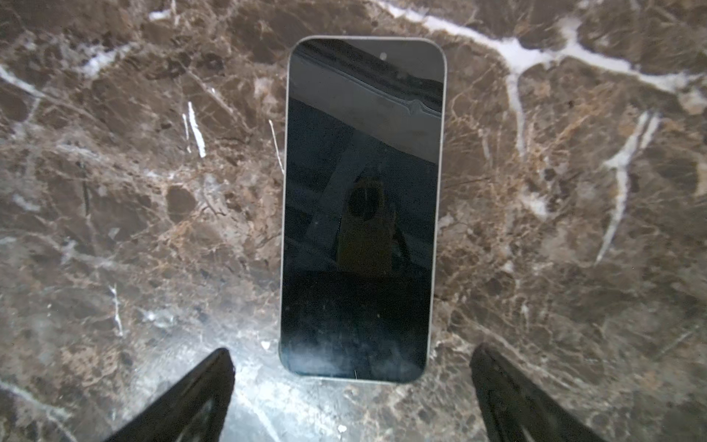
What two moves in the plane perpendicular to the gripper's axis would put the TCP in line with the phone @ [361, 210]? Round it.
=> 1 centimetre to the right; 4 centimetres up
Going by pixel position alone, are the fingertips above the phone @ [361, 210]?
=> no
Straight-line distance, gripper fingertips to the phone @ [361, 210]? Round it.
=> ~6 centimetres
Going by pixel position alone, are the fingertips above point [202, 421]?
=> yes
